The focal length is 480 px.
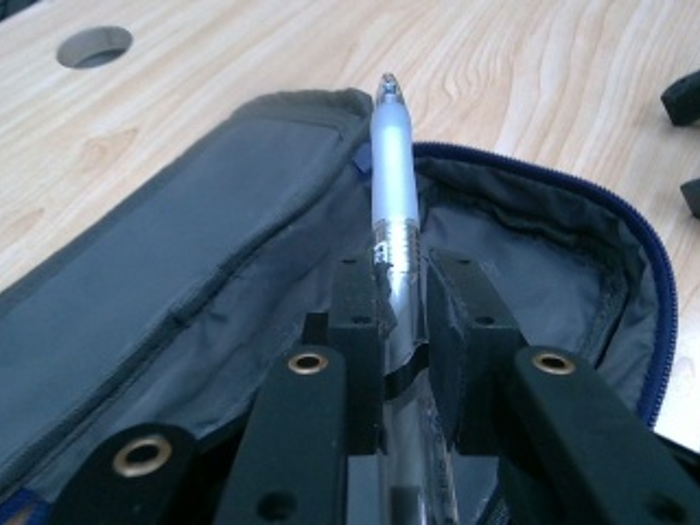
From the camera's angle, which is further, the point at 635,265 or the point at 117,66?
the point at 117,66

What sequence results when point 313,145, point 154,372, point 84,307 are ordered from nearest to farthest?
point 154,372 → point 84,307 → point 313,145

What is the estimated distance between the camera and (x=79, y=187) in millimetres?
245

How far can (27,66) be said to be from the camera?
0.31 meters

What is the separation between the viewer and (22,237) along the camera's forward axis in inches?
8.99

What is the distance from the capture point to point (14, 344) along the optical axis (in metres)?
0.17

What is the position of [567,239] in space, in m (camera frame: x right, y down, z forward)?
(0.086, -0.009, 0.187)

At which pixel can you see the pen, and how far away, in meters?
(394, 165), 0.127 meters

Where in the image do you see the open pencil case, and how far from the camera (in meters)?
(165,239), 0.186 meters

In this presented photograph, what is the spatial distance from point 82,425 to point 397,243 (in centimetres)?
10.9

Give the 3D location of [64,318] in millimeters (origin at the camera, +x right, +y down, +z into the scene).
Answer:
(-104, 20, 172)

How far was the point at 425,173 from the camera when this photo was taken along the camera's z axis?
0.669 feet

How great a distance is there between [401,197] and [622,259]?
9.6cm

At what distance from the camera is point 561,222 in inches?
7.19

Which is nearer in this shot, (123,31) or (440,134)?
(440,134)

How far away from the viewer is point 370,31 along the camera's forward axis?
0.31 metres

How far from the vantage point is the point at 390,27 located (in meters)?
0.32

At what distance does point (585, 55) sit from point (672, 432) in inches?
8.87

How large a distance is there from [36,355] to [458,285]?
15.2 centimetres
